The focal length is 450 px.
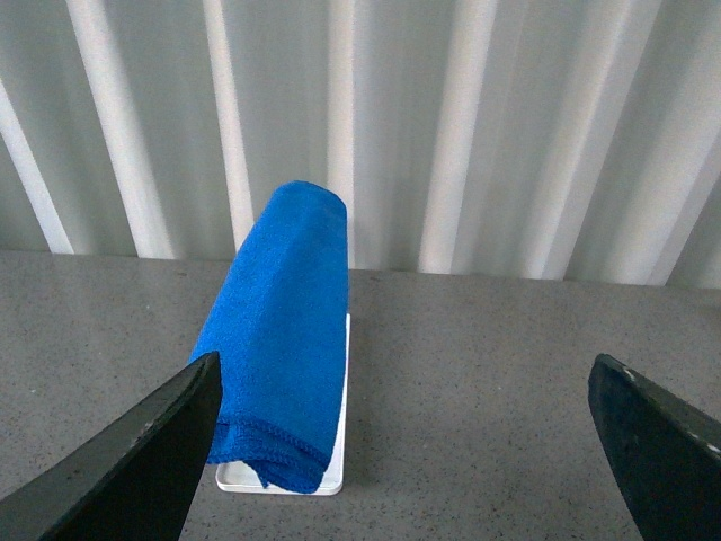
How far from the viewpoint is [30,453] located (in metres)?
0.40

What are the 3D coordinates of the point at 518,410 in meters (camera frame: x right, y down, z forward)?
(0.164, 0.139, 0.465)

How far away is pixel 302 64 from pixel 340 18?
82 mm

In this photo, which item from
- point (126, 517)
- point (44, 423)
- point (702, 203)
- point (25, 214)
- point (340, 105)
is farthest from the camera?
point (25, 214)

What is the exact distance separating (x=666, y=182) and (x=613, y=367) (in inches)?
25.36

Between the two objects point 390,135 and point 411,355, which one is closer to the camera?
point 411,355

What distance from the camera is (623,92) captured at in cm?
55.2

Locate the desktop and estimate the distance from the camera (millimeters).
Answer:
[507,373], 514 millimeters

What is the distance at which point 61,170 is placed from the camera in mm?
638

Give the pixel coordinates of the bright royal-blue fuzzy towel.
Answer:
(287, 327)

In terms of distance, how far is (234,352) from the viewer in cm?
26.5

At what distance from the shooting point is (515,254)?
712 millimetres

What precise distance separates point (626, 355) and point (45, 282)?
788 millimetres

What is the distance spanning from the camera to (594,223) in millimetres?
677

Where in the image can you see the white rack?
(339, 441)

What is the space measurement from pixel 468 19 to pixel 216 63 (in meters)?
0.30

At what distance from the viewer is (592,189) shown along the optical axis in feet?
2.06

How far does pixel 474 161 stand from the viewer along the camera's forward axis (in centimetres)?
60.0

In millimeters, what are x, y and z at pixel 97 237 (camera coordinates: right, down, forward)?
(-424, -64, 719)

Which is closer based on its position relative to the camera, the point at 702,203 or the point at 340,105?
the point at 340,105
